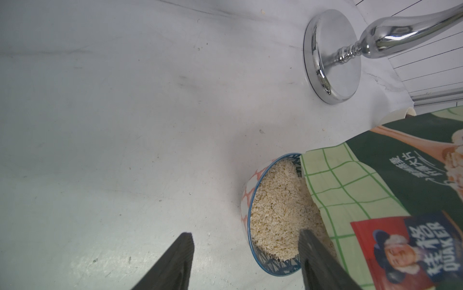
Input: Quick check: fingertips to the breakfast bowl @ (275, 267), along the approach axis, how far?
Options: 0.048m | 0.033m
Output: 0.033m
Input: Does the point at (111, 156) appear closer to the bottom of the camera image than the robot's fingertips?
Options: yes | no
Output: no
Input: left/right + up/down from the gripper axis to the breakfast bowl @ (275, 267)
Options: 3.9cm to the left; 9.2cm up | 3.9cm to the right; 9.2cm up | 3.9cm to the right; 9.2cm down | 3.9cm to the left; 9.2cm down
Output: 3.9cm to the right; 9.2cm down
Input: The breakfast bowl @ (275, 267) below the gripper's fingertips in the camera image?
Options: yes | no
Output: yes
